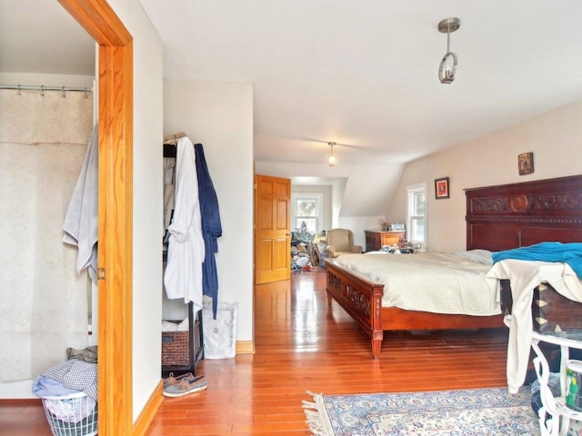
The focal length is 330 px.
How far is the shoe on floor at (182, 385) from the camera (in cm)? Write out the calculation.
Opposite edges: (162, 390), (207, 383)
True size ≈ 30.6 cm
Apparent size = √((207 − 162)² + (390 − 383)²) = 46 px
Distance = focal length × true size / apparent size = 330 × 30.6 / 46 = 219.5 cm
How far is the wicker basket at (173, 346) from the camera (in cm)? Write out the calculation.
Opposite edges: (175, 331), (175, 366)
True size ≈ 25.8 cm
Apparent size = 366 − 331 = 35 px
Distance = focal length × true size / apparent size = 330 × 25.8 / 35 = 243.3 cm
